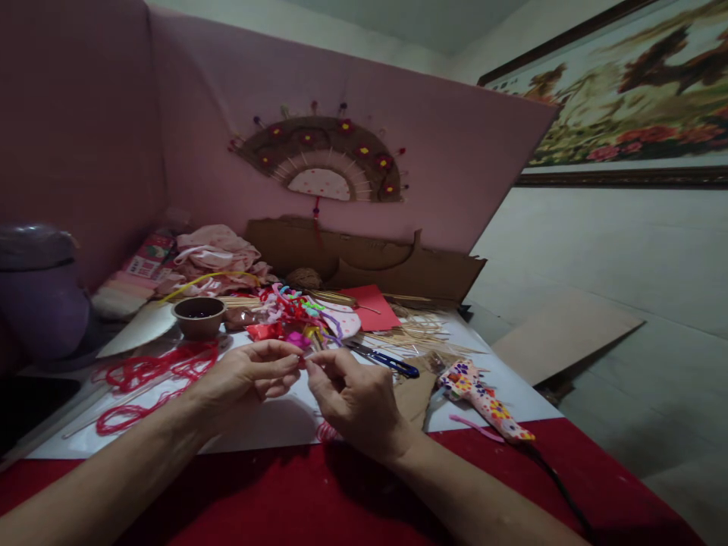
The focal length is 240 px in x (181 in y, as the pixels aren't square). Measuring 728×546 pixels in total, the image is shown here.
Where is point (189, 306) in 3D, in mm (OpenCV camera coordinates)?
(-283, 73, 342)

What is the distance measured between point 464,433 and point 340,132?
66.6cm

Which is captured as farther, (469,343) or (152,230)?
(469,343)

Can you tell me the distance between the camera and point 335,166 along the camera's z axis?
49.6 centimetres

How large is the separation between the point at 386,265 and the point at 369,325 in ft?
0.74

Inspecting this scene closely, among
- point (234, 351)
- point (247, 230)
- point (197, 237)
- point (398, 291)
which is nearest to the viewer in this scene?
point (234, 351)

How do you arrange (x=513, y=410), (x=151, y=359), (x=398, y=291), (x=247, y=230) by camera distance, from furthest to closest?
1. (x=398, y=291)
2. (x=247, y=230)
3. (x=513, y=410)
4. (x=151, y=359)

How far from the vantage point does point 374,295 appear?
0.56 meters

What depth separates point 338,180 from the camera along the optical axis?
508 mm

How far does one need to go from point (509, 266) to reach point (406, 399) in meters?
1.51

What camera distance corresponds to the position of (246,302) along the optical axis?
0.42m

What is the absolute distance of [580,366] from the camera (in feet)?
4.33

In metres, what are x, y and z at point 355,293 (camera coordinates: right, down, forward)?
(-0.022, 0.065, 0.557)

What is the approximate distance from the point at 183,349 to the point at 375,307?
367 mm

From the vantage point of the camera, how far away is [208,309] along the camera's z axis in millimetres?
352

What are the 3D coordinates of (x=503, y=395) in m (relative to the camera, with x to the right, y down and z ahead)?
(0.207, 0.247, 0.403)

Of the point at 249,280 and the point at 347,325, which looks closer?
the point at 347,325

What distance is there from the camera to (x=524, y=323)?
4.955 feet

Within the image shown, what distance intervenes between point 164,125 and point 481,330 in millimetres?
1979

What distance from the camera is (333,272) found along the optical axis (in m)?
0.60

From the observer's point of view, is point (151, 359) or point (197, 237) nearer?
point (151, 359)

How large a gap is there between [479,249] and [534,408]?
149.7 cm

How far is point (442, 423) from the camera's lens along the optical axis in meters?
0.32
